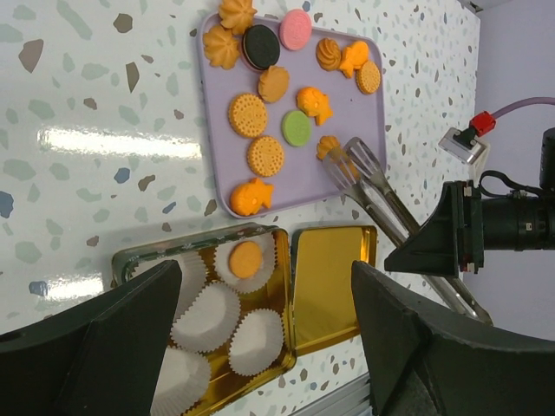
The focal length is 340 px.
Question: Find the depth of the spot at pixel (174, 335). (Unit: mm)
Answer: 318 mm

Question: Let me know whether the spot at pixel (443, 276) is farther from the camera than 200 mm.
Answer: yes

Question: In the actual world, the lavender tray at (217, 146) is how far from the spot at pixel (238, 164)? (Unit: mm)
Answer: 32 mm

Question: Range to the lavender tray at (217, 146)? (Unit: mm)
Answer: 362 mm

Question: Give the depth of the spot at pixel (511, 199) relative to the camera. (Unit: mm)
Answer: 348 mm

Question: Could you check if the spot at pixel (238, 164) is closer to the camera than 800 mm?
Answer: yes

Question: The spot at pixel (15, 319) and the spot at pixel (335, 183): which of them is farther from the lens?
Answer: the spot at pixel (335, 183)

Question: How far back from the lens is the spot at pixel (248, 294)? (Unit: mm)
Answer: 383 mm

